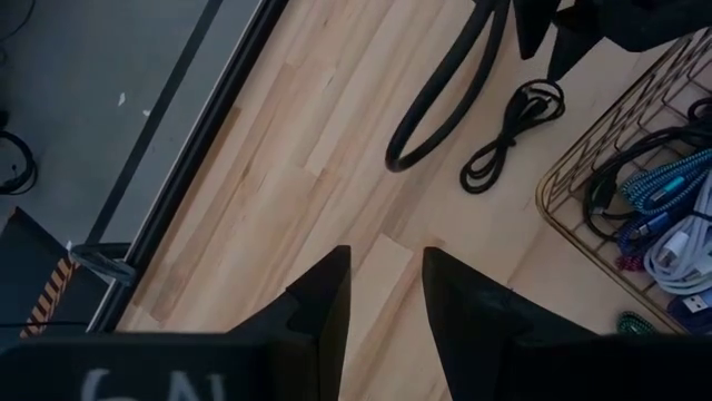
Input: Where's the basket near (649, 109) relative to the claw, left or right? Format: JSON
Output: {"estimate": "right"}
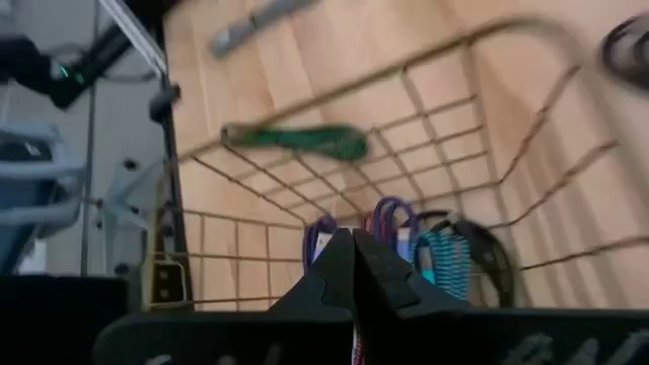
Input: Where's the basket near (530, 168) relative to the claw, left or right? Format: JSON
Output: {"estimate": "right"}
